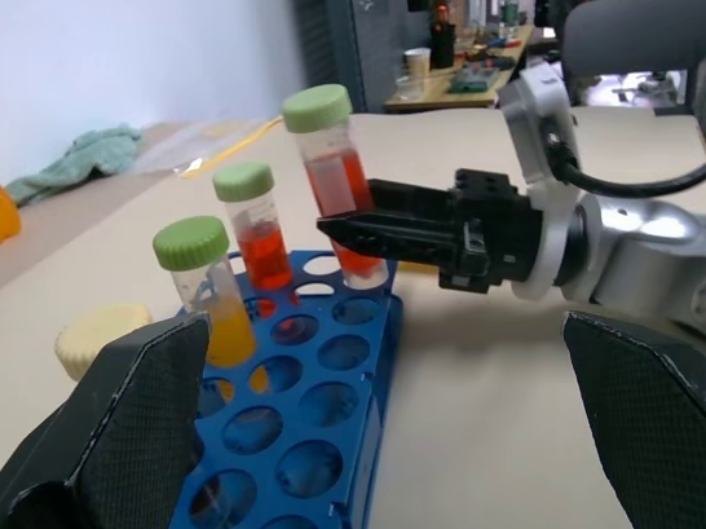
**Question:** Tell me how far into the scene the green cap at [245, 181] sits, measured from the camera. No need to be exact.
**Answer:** About 29 cm from the camera.

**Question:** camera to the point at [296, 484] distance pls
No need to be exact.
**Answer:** Roughly 20 cm from the viewpoint.

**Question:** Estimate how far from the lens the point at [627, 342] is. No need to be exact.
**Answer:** Approximately 8 cm.

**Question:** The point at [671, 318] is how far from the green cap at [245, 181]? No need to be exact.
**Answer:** About 24 cm.

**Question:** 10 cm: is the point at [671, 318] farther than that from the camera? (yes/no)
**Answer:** yes

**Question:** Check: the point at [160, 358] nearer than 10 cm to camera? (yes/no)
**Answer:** yes

